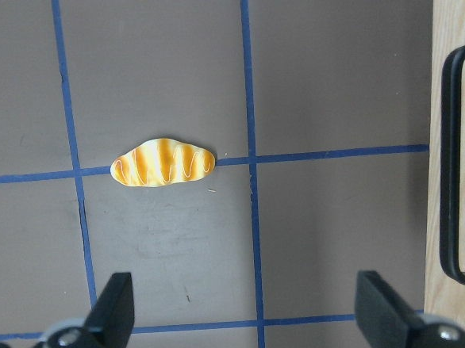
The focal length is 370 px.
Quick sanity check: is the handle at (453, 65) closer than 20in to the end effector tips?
Yes
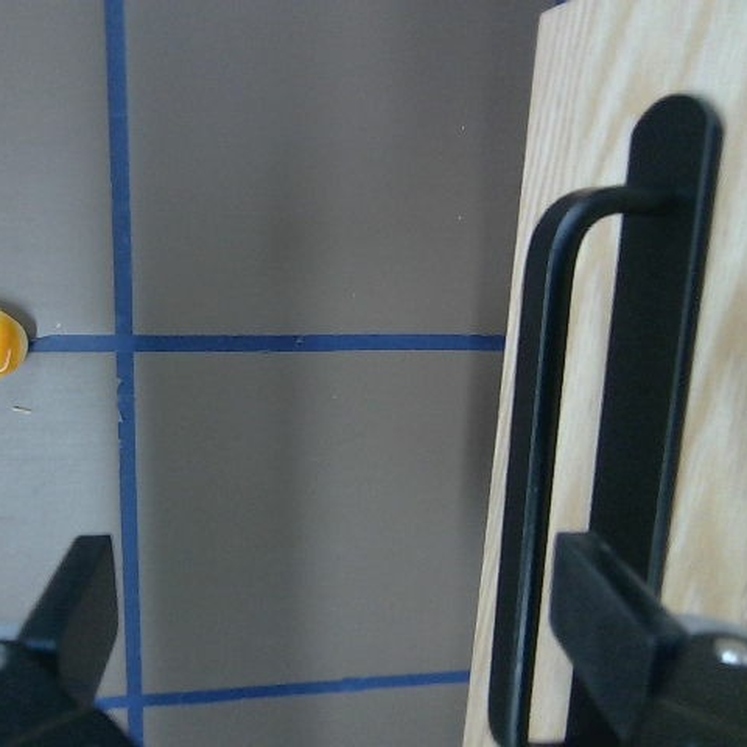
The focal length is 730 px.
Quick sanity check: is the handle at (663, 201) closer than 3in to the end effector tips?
No
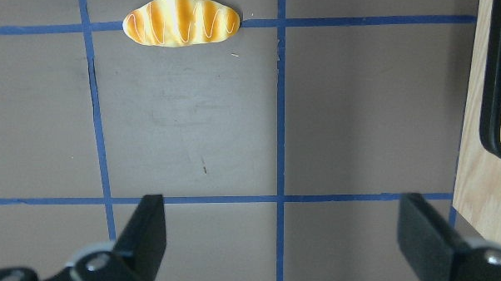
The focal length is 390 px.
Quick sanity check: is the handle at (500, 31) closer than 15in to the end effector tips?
Yes
